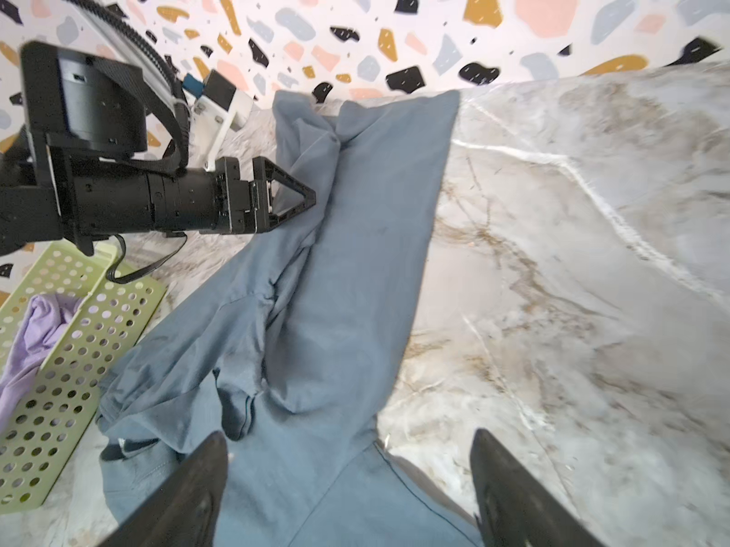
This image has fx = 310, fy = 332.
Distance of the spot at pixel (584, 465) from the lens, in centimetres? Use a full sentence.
Measured from the camera, the spot at pixel (584, 465) is 19.8 cm away.

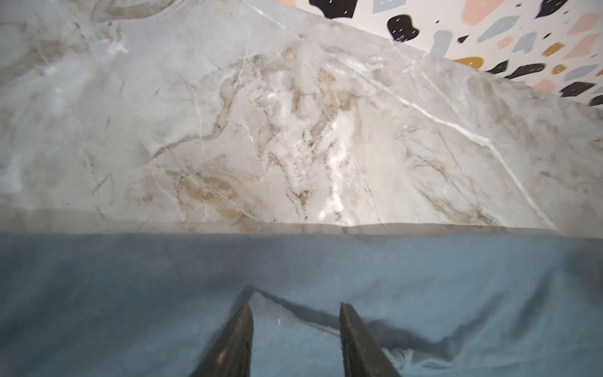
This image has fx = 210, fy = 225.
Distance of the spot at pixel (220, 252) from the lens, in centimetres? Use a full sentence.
Measured from the camera, the spot at pixel (220, 252) is 14.2 cm away.

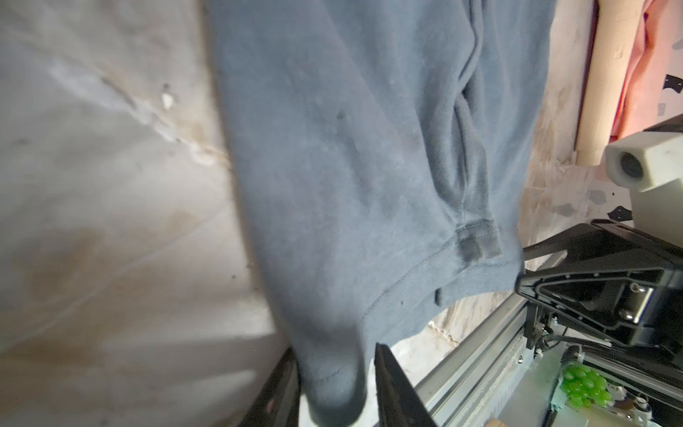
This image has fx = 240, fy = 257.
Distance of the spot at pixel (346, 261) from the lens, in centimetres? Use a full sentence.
Measured from the camera, the spot at pixel (346, 261) is 9.2 cm away.

